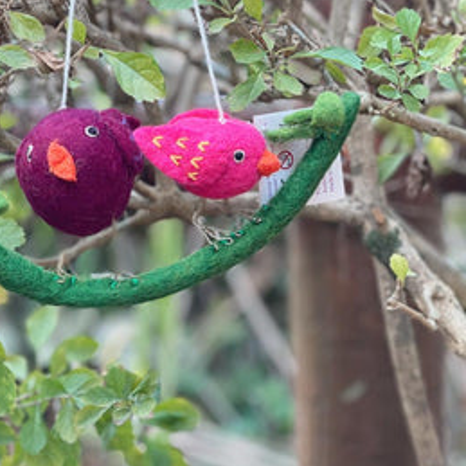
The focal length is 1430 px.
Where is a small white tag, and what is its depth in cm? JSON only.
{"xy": [292, 161], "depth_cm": 64.4}
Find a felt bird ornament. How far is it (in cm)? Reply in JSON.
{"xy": [209, 153], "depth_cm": 58.7}
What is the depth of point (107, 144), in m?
0.602
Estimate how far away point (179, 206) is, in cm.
80.4
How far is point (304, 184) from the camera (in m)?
0.626
